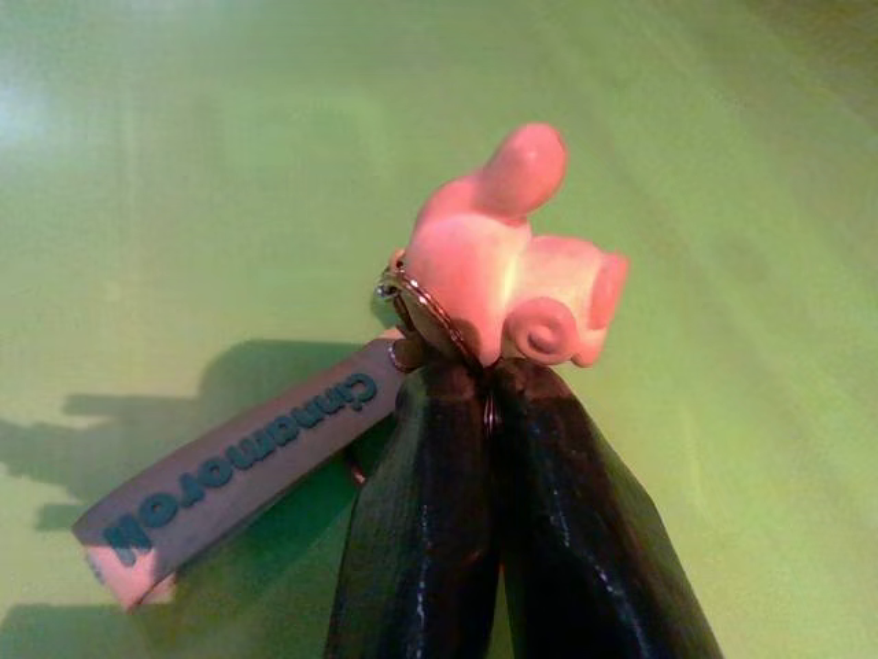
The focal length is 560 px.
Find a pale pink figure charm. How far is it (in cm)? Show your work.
Location: (523, 294)
Endpoints: (457, 178), (594, 358)
Apparent span = sqrt((594 - 457)^2 + (358 - 178)^2) = 226 px
True span: about 4.1 cm
Distance from the camera = focal length * true span / apparent span = 560 * 4.1 / 226 = 10.2 cm
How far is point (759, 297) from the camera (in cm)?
14.9
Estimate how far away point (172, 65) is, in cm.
15.3
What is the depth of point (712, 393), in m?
0.13
